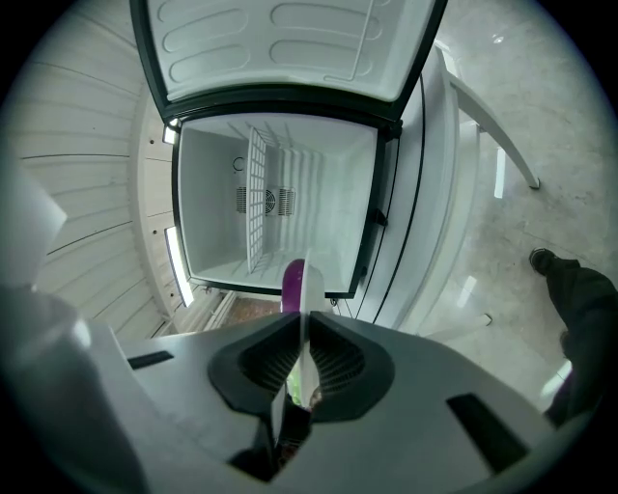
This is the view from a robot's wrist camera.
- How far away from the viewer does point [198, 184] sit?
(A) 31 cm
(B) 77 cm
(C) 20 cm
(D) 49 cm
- A
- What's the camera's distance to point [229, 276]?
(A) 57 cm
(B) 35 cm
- B
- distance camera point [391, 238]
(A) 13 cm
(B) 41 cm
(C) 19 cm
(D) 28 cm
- D
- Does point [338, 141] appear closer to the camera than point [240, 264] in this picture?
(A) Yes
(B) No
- A
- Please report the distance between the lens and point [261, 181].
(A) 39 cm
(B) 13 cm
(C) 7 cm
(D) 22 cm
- A
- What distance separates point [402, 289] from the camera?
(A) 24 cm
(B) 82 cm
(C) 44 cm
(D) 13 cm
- A
